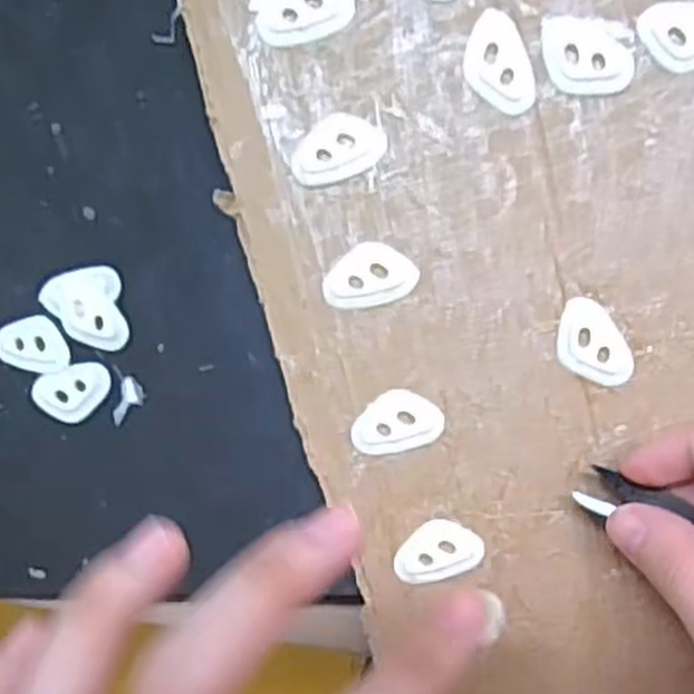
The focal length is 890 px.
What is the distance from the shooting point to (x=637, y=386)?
248 mm

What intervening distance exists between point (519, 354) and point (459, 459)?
3.4cm

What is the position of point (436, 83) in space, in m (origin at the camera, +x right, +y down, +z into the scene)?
(0.025, -0.068, 0.257)

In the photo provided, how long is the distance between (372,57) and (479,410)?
98mm

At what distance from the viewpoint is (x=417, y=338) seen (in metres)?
0.257

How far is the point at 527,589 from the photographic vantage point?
251mm

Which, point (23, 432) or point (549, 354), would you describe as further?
point (23, 432)

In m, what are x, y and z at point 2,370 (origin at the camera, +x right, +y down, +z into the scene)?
(-0.109, 0.010, 0.299)

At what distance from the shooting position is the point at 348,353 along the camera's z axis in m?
0.260

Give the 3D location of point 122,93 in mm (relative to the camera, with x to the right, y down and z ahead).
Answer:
(-67, -74, 302)

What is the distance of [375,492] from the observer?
257 mm

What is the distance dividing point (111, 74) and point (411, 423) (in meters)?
0.144

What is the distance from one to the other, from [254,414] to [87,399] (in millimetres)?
55

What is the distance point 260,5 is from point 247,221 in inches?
2.19

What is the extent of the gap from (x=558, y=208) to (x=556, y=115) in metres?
0.024

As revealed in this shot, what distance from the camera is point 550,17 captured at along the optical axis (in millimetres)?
253

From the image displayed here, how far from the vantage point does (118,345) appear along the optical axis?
0.954ft

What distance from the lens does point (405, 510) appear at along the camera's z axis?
257mm

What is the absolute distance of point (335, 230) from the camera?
0.261 meters
